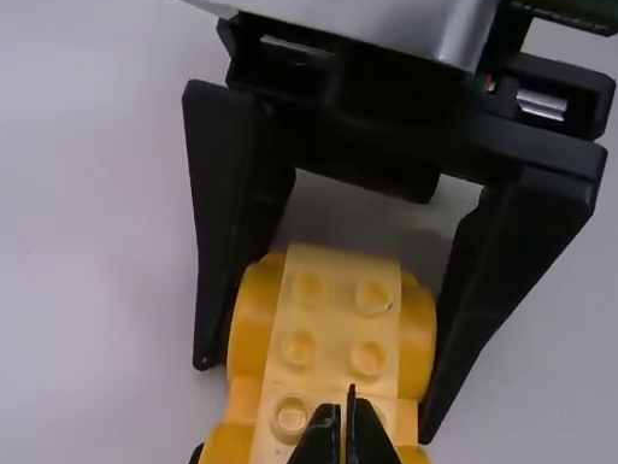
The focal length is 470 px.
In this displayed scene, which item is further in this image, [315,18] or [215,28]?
[215,28]

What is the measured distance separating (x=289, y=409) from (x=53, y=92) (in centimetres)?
17.4

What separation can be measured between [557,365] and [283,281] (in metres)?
0.100

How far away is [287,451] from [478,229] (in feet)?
0.231

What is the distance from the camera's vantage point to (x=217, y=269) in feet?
0.404

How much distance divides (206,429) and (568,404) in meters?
0.113

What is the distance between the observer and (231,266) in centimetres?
12.4

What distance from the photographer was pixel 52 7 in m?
0.236

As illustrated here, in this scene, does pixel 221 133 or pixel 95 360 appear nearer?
pixel 221 133

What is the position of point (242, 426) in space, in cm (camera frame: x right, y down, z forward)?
(-1.5, 4.5, 10.8)

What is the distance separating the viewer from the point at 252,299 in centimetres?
11.9

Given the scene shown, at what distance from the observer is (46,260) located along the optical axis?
0.159m

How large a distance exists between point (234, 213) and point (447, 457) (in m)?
0.093

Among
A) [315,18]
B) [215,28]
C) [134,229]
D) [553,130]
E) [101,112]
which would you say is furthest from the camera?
[215,28]

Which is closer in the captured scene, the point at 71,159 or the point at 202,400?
the point at 202,400

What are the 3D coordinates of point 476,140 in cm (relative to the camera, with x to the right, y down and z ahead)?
(3.7, -2.0, 10.3)

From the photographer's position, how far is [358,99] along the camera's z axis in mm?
107

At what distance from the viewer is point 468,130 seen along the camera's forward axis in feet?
0.338

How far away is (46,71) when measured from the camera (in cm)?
21.0

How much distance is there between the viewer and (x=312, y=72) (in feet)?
0.382

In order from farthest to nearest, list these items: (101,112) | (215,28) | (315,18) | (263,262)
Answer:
(215,28) > (101,112) > (263,262) > (315,18)

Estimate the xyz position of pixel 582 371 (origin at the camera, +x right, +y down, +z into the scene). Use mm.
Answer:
(92, 47, 150)

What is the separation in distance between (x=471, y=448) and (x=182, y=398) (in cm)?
8.7
